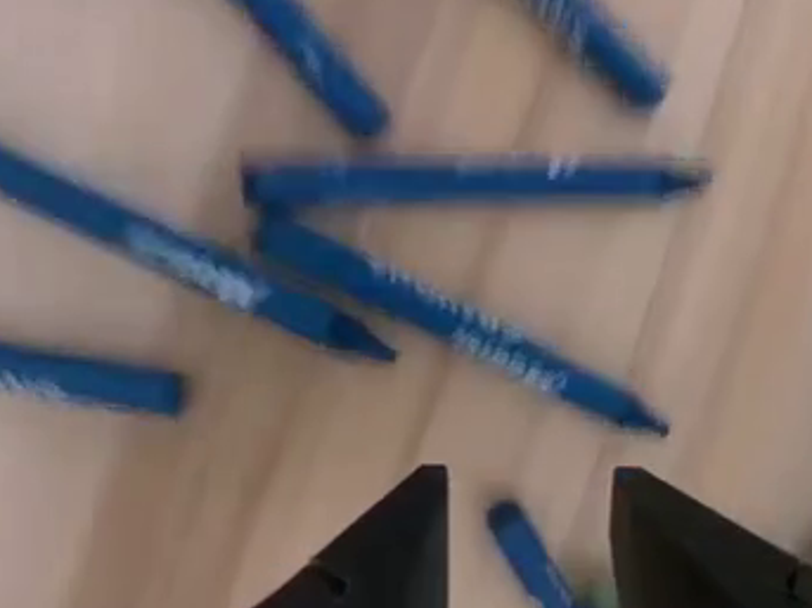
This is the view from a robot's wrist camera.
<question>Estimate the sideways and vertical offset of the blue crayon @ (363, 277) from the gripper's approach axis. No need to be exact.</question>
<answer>left 3 cm / up 2 cm</answer>
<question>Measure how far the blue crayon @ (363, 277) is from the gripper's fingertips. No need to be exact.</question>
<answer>5 cm</answer>
